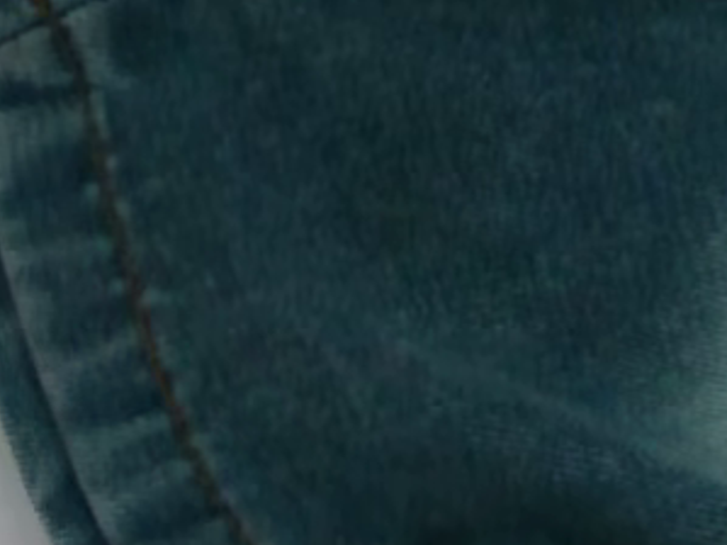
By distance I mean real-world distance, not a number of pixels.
**Work out how far the spot at column 59, row 385 is from the spot at column 533, row 534.**
0.064 m

**So how far away from us is the spot at column 62, row 380 in this picture?**
0.192 m

**Any idea how far the spot at column 62, row 380 is from the spot at column 103, row 27?**
0.047 m

**What depth would a depth sensor at the camera report for the spot at column 222, row 115?**
0.196 m

**Give me the depth of the spot at column 103, row 27.**
0.192 m

**How far apart, point to point, are the spot at column 222, row 115 and the spot at column 319, row 35?**
0.016 m

**Tell me the distance from the viewpoint to the spot at column 59, row 385.**
0.192 m

